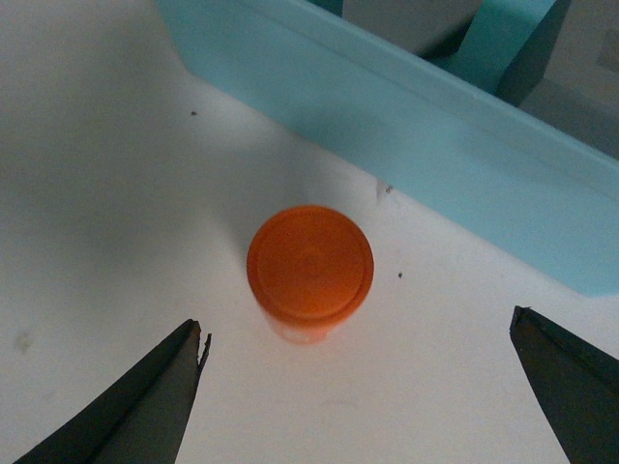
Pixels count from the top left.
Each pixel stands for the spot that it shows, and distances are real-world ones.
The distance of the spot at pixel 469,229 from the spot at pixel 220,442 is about 0.178 metres.
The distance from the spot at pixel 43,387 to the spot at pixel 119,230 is 0.088 metres.
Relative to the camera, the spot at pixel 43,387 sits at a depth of 0.193 metres.
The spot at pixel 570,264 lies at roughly 0.198 metres from the camera.
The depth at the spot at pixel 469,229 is 0.225 metres.
